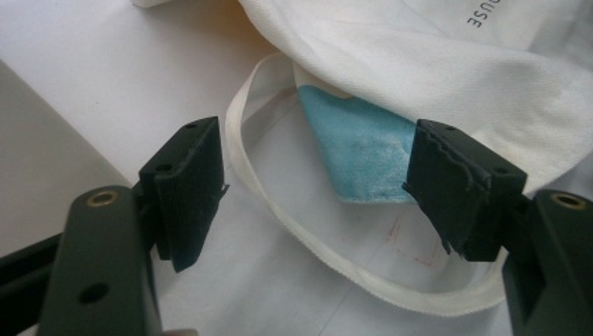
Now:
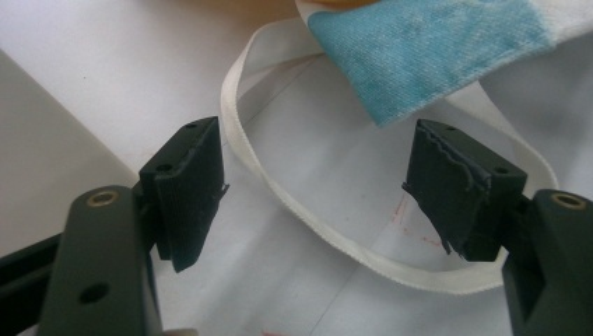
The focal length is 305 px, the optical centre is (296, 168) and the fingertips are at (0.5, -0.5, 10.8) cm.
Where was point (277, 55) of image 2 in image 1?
[278, 83]
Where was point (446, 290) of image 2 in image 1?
[436, 312]
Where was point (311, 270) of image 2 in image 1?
[309, 290]
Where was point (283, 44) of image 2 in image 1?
[283, 73]
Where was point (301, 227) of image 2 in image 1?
[300, 248]
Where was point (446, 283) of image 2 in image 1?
[436, 305]
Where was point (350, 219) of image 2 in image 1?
[346, 240]
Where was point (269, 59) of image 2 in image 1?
[271, 87]
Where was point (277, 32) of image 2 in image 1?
[278, 64]
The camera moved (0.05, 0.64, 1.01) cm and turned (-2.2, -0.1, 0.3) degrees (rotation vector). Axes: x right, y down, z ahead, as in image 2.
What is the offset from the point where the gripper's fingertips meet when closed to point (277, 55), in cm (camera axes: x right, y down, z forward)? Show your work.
Same point in image 1: (278, 83)
Lens distortion: small, but there's too little parallax to triangulate reliably
Estimated depth ≈ 18.8 cm
Right of the camera = (x - centre x) * depth / focal length = (277 - 296) * 18.8 / 305 = -1.2 cm
Down from the camera = (y - centre y) * depth / focal length = (55 - 168) * 18.8 / 305 = -7.0 cm
Offset = (right, down, depth) - fingertips = (-1.2, -7.0, 18.8) - (0.5, -0.5, 10.8) = (-1.7, -6.5, 8.0) cm
Between the fingers? no
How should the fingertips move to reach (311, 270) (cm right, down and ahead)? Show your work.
Same point in image 1: (309, 290)
Lens distortion: small
Without the rotation = (309, 290) rotated by (2.2, 0.1, -0.3) degrees = (310, 277)
Disparity in y = 277 - 270 = 7 px, too small to triangulate
Estimated depth ≈ 13.6 cm
Right of the camera = (x - centre x) * depth / focal length = (311 - 296) * 13.6 / 305 = 0.7 cm
Down from the camera = (y - centre y) * depth / focal length = (270 - 168) * 13.6 / 305 = 4.5 cm
Offset = (right, down, depth) - fingertips = (0.7, 4.5, 13.6) - (0.5, -0.5, 10.8) = (0.2, 5.0, 2.8) cm
Between the fingers? no
